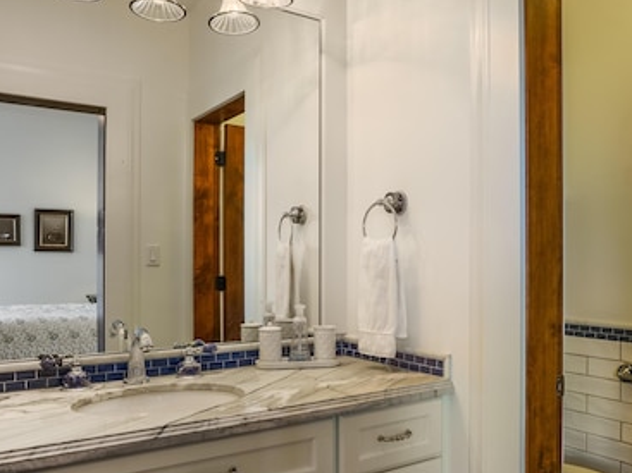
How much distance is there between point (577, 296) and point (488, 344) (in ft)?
3.31

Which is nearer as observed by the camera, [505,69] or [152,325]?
[505,69]

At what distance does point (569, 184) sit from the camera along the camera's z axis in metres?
2.45

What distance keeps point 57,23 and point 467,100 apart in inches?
46.4

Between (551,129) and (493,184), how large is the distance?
8.8 inches

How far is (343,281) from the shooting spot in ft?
7.15

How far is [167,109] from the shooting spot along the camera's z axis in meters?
1.92

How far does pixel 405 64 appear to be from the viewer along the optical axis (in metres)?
1.92

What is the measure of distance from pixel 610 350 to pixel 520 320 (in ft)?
3.23

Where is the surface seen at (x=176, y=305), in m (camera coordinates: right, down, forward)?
(-0.43, 0.22, 1.89)

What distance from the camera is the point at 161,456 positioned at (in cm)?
125

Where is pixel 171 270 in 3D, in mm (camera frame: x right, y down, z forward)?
(-449, 111, 1890)

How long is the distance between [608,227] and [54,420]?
6.76 feet

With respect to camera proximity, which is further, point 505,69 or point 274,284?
point 274,284

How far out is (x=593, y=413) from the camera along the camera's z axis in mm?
2266

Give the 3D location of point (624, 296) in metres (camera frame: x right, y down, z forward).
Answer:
(1.23, 0.24, 2.21)

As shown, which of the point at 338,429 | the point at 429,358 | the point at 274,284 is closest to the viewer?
the point at 338,429

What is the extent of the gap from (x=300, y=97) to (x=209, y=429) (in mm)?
1279

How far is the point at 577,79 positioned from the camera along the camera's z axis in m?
2.45

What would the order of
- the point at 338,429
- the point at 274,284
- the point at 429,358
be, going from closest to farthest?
1. the point at 338,429
2. the point at 429,358
3. the point at 274,284

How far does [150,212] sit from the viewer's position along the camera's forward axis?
188 centimetres

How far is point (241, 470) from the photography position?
1.34m
